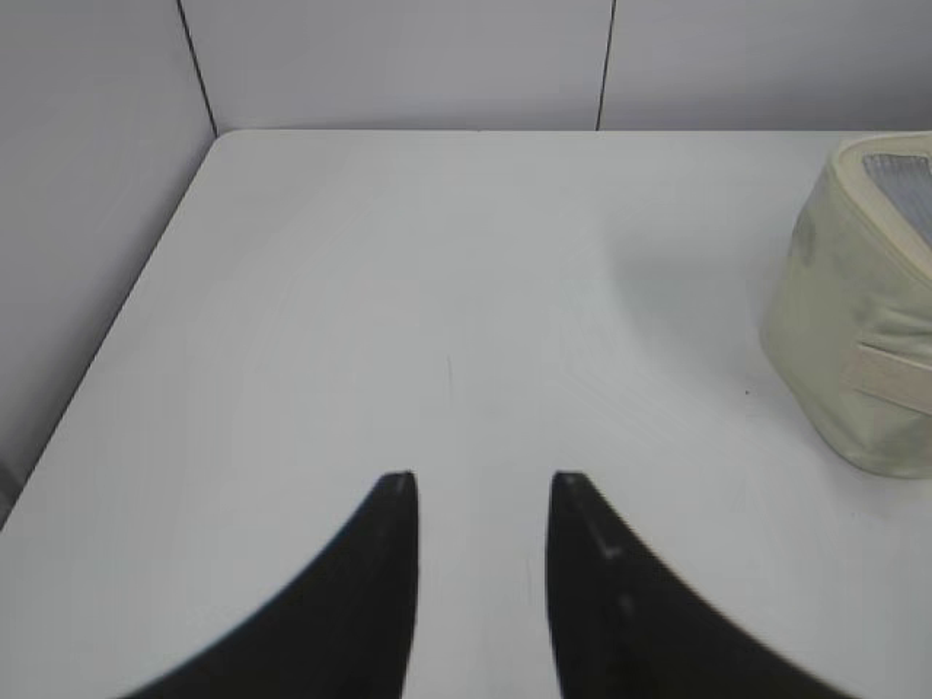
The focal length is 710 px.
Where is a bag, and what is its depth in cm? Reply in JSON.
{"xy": [862, 306], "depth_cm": 37.2}
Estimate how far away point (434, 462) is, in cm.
43.4
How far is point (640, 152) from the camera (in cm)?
68.9
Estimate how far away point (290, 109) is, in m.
0.716
